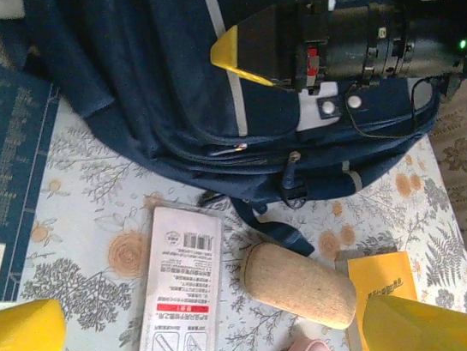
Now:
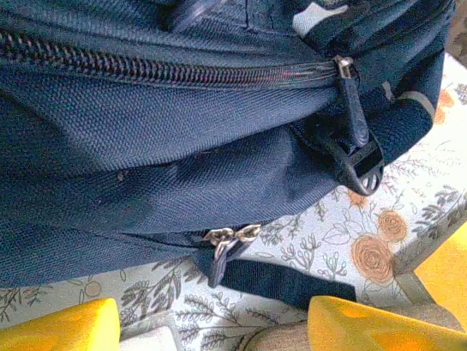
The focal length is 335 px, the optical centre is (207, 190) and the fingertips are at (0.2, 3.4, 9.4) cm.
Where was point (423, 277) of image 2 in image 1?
[350, 266]
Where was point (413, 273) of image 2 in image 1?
[346, 261]
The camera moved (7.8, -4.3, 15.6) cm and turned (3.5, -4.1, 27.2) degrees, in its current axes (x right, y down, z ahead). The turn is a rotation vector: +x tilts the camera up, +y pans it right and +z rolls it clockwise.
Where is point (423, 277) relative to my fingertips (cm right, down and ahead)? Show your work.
Same point in image 1: (350, 266)
Lens distortion: small
With the camera's turn undone = (350, 266) rotated by (-3.5, 4.1, -27.2) degrees = (405, 207)
Disparity in y = 207 - 277 = -70 px
Pixels from centre = 207 - 190 = 17 px
Depth = (focal length * move down - pixels from centre * move ahead) / disparity = (335 * (-4.3) - 17 * 15.6) / (-70) = (-1440.5 - 265.2) / (-70) = -1705.7 / (-70) = 24.4 cm
Right of the camera: about 16.0 cm
Down from the camera: about 6.4 cm
From the fingertips = (right, down, depth) - fingertips = (16.0, 6.4, 24.4) - (0.2, 3.4, 9.4) = (15.8, 3.0, 15.0) cm
If I closed now, would that point be between the fingertips? no
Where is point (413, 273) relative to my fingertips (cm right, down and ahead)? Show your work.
Same point in image 1: (346, 261)
Lens distortion: small
With the camera's turn undone = (346, 261) rotated by (-3.5, 4.1, -27.2) degrees = (399, 204)
Disparity in y = 204 - 273 = -69 px
Pixels from centre = 204 - 190 = 14 px
Depth = (focal length * move down - pixels from centre * move ahead) / disparity = (335 * (-4.3) - 14 * 15.6) / (-69) = (-1440.5 - 218.4) / (-69) = -1658.9 / (-69) = 24.0 cm
Right of the camera: about 14.9 cm
Down from the camera: about 6.1 cm
From the fingertips = (right, down, depth) - fingertips = (14.9, 6.1, 24.0) - (0.2, 3.4, 9.4) = (14.7, 2.7, 14.6) cm
If I closed now, would that point be between the fingertips? no
